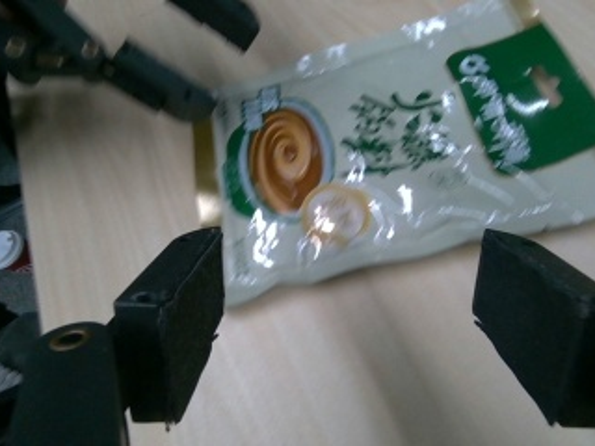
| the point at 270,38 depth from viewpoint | 24.9cm |
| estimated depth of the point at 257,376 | 16.8cm |
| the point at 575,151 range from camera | 16.8cm |
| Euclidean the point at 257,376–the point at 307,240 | 6.1cm |
